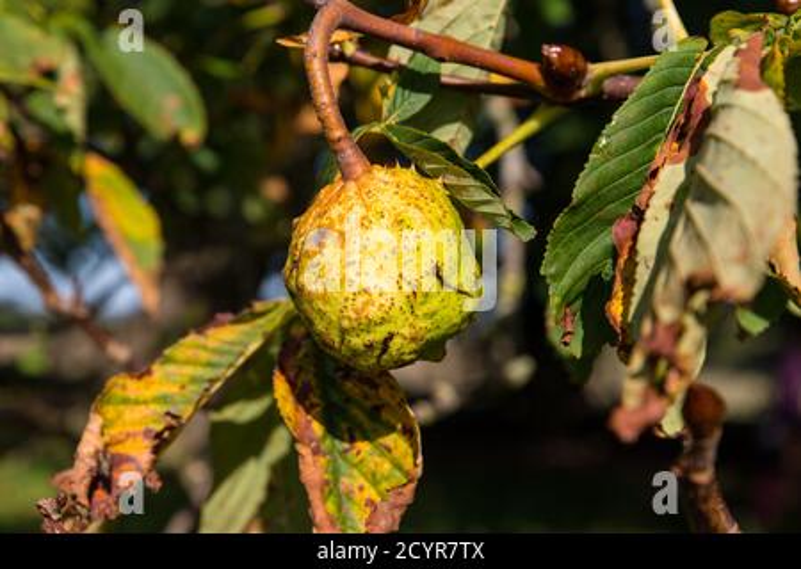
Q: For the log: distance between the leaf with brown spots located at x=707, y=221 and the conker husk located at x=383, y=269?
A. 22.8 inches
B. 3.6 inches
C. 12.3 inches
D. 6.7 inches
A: B
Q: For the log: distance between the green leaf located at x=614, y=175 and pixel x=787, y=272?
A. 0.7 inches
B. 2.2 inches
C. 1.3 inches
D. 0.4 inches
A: B
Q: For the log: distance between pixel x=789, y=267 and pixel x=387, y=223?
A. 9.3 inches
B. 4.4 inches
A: B
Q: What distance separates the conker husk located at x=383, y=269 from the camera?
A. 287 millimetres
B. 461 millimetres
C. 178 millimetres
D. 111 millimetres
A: B
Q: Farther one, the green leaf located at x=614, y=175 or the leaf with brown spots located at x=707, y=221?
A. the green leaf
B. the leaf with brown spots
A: A
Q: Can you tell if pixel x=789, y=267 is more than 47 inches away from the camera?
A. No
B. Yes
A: A
